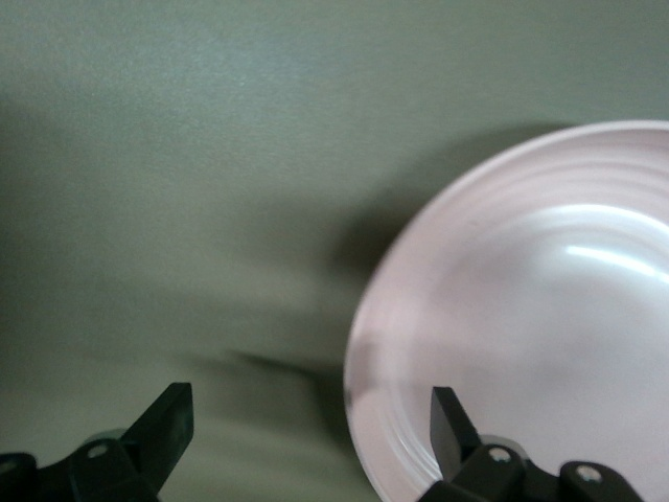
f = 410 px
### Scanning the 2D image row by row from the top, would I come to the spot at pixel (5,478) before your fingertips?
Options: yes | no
no

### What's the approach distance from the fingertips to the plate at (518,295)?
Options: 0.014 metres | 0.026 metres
0.014 metres

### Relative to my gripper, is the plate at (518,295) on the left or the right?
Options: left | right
right

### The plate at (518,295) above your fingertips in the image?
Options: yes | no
yes

